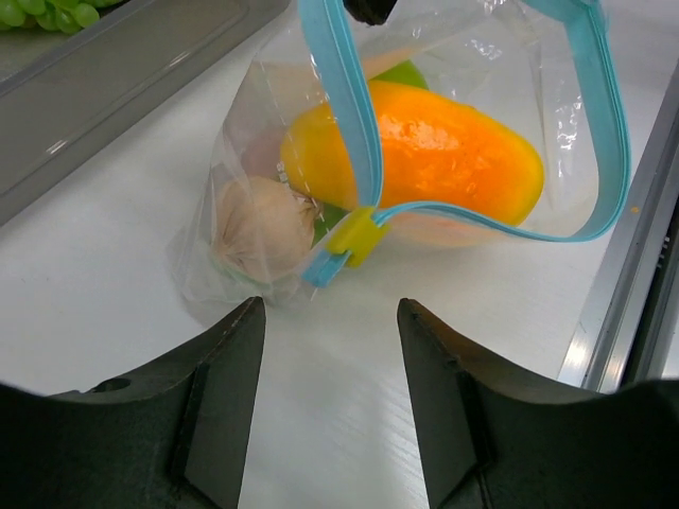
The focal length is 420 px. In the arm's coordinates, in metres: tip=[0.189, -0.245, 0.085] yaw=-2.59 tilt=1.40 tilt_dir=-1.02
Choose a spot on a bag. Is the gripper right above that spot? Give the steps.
Bag: at (456, 124)
Where the gripper would land: (335, 311)
Gap right in the picture ≈ 0.049 m
Gap up in the picture ≈ 0.073 m
Picture right, in the arm's axes = (cos(yaw), sin(yaw)) = (cos(-2.59), sin(-2.59)) = (-0.852, -0.524)
Picture up, in the arm's axes = (-sin(yaw), cos(yaw)) = (0.524, -0.852)
Move = gap right × picture right + gap up × picture up = 0.049 × (-0.852, -0.524) + 0.073 × (0.524, -0.852) = (-0.003, -0.088) m
Target = tip + move = (0.189, -0.245) + (-0.003, -0.088) = (0.186, -0.333) m
Distance to move = √((-0.003)² + (-0.088)²) = 0.088 m
Lined up (within 0.02 m)? 0.088 ≥ 0.02, so no
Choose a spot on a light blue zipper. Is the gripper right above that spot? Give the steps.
Light blue zipper: at (326, 29)
Where the gripper would land: (335, 311)
Gap right in the picture ≈ -0.001 m
Gap up in the picture ≈ 0.040 m
Picture right, in the arm's axes = (cos(yaw), sin(yaw)) = (cos(-2.59), sin(-2.59)) = (-0.852, -0.524)
Picture up, in the arm's axes = (-sin(yaw), cos(yaw)) = (0.524, -0.852)
Move = gap right × picture right + gap up × picture up = -0.001 × (-0.852, -0.524) + 0.040 × (0.524, -0.852) = (0.022, -0.034) m
Target = tip + move = (0.189, -0.245) + (0.022, -0.034) = (0.211, -0.279) m
Distance to move = √(0.022² + (-0.034)²) = 0.040 m
Lined up (within 0.02 m)? 0.040 ≥ 0.02, so no
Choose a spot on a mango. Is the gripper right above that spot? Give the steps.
Mango: at (449, 154)
Where the gripper would land: (335, 311)
Gap right in the picture ≈ 0.045 m
Gap up in the picture ≈ 0.062 m
Picture right, in the arm's axes = (cos(yaw), sin(yaw)) = (cos(-2.59), sin(-2.59)) = (-0.852, -0.524)
Picture up, in the arm's axes = (-sin(yaw), cos(yaw)) = (0.524, -0.852)
Move = gap right × picture right + gap up × picture up = 0.045 × (-0.852, -0.524) + 0.062 × (0.524, -0.852) = (-0.006, -0.076) m
Target = tip + move = (0.189, -0.245) + (-0.006, -0.076) = (0.183, -0.321) m
Distance to move = √((-0.006)² + (-0.076)²) = 0.076 m
Lined up (within 0.02 m)? 0.076 ≥ 0.02, so no
